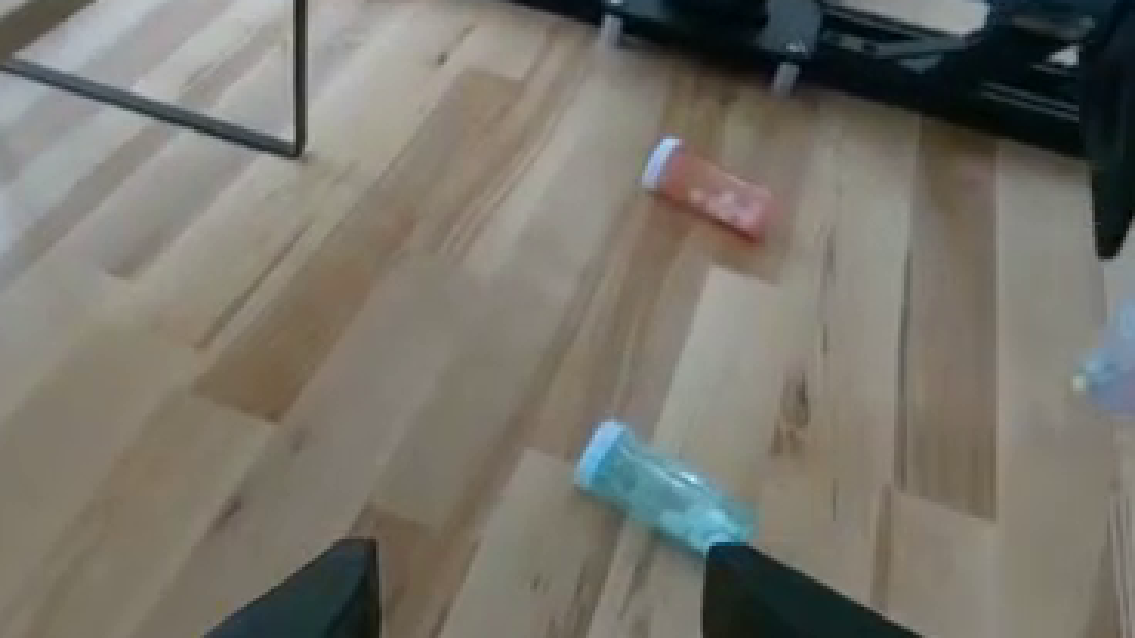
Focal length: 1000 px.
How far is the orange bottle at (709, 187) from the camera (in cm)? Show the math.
Actual span ≈ 6.7 cm
Edges: (649, 157), (773, 219)
Apparent span = √((773 - 649)² + (219 - 157)²) = 139 px
Depth = focal length × actual span / apparent span = 1000 × 6.7 / 139 = 48.2 cm
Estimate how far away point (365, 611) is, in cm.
9.2
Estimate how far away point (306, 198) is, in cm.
46.4
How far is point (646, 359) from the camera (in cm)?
41.6
